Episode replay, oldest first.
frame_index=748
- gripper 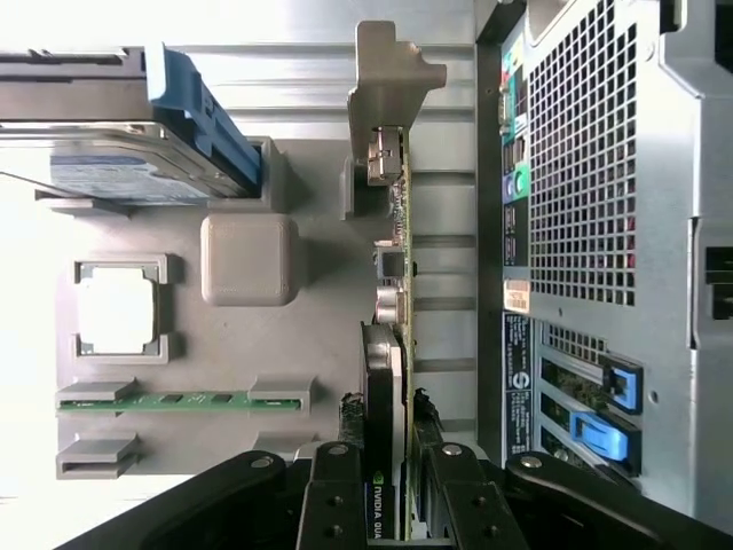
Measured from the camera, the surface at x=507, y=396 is 10.8 in away.
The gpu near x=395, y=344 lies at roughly 5.7 in from the camera.
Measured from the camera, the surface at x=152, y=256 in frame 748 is 10.5 in away.
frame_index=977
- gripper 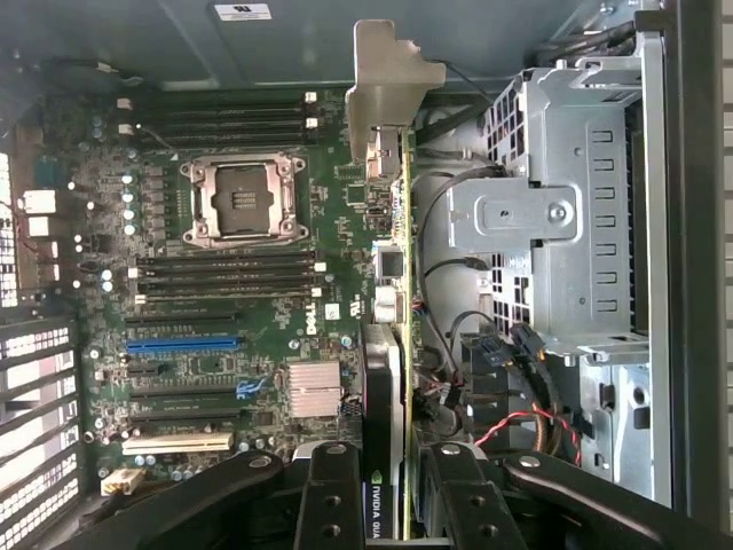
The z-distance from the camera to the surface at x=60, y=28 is 10.8 in.
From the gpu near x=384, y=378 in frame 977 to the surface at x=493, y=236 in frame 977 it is 7.5 in.
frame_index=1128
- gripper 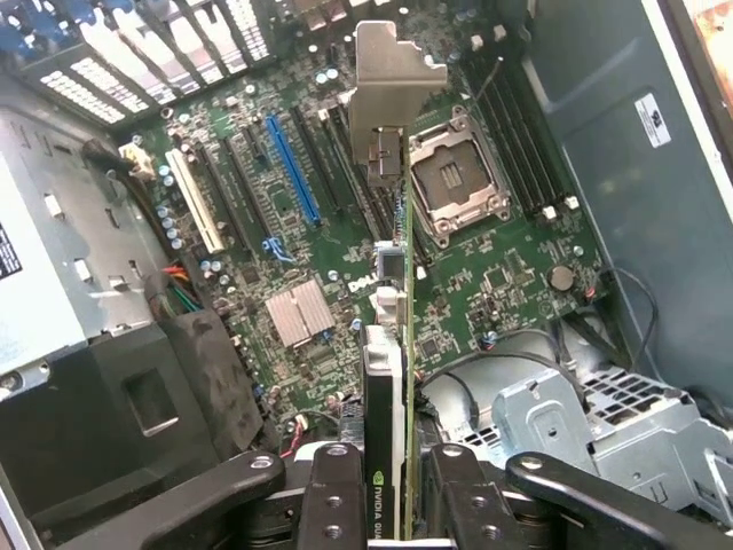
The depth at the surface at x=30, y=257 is 8.7 in.
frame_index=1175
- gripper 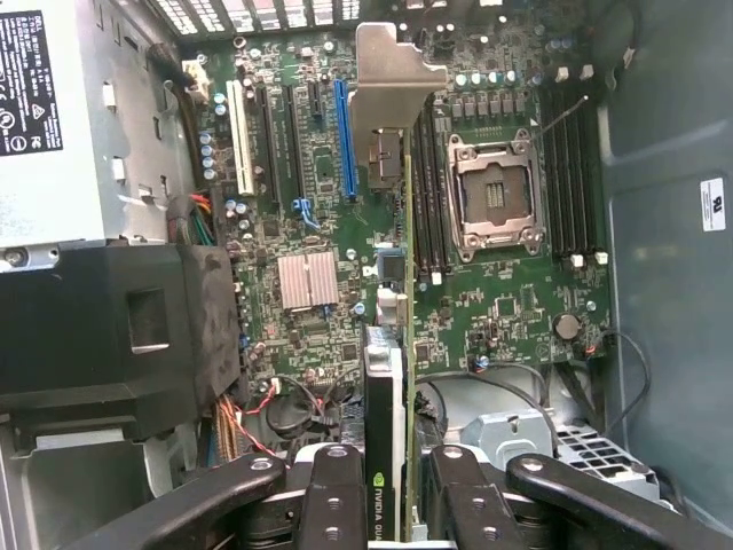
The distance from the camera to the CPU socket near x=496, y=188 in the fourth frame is 14.3 in.
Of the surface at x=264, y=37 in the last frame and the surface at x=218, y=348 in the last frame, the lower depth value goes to the surface at x=218, y=348 in the last frame.
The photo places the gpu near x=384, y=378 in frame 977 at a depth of 5.4 in.
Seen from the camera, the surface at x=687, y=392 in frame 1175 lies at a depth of 11.9 in.
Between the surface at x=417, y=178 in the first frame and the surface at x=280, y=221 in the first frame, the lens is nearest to the surface at x=280, y=221 in the first frame.
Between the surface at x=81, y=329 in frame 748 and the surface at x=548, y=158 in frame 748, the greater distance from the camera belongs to the surface at x=81, y=329 in frame 748.
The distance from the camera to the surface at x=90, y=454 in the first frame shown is 10.1 in.
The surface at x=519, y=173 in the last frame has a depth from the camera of 14.3 in.
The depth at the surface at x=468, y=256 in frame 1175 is 14.5 in.
